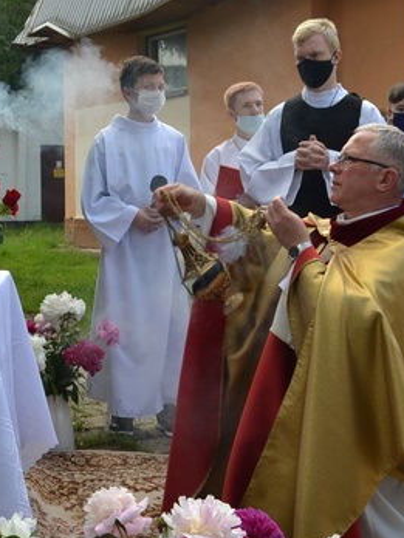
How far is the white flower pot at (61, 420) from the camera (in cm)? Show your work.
Edge pixels: (58, 396), (67, 452)
Actual size: about 31.1 cm
Size in pixels = sqrt((67 - 58)^2 + (452 - 396)^2) = 57 px
Focal length: about 990 px
Depth = focal length * actual size / size in pixels = 990 * 31.1 / 57 = 540.2 cm
